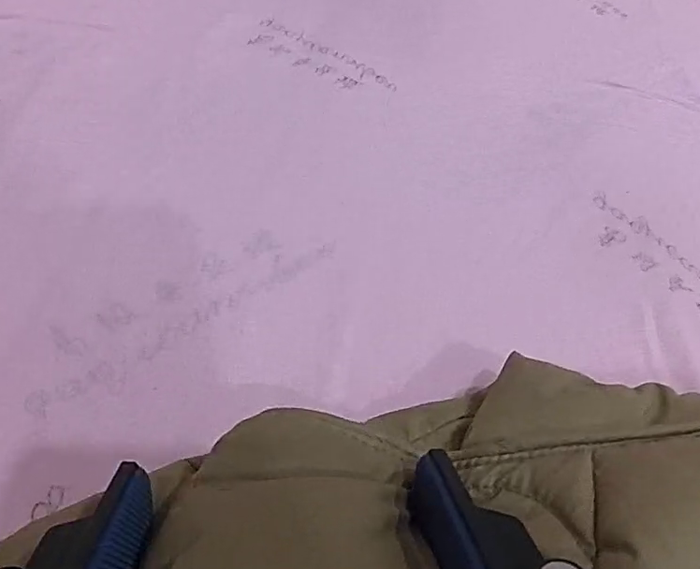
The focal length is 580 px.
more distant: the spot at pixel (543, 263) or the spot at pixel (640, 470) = spot at pixel (543, 263)
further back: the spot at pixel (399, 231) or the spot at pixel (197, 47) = spot at pixel (197, 47)
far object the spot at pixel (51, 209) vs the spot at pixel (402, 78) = spot at pixel (402, 78)
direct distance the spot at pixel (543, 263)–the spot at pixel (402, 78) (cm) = 13
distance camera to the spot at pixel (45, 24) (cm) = 27
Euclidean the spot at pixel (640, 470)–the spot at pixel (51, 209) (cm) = 21
